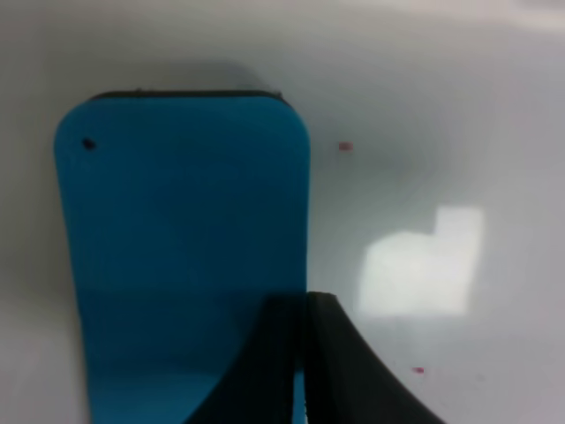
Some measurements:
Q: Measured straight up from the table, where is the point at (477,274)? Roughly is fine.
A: ~0 cm
